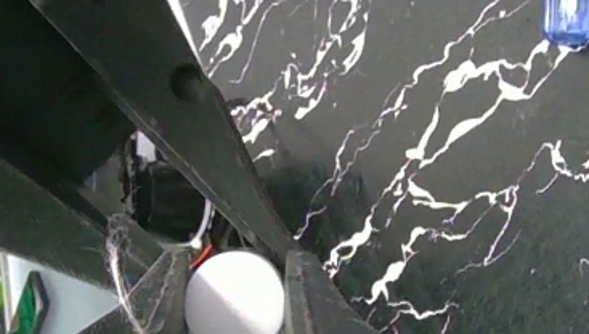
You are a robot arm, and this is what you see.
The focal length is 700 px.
How far does pixel [485, 55] sit from pixel [89, 273]? Measure in centimeters. Tell me briefly.
Answer:
Roughly 25.8 cm in a straight line.
If I'm looking through this camera, how far away is pixel [89, 273]? Measure in centimeters. Tell me briefly.
Answer:
Roughly 16.0 cm from the viewpoint.
Please verify whether the lens is less than 63 cm from pixel [294, 182]. (Y/N)
Answer:
Y
What distance is pixel [504, 87] from the camera at? Measure in centimeters. Tell me briefly.
Answer:
34.6 cm from the camera.
As seen in the photo, which lies farther from the camera: pixel [288, 148] or pixel [485, 55]? Tell me briefly.
Answer:
The more distant is pixel [288, 148].
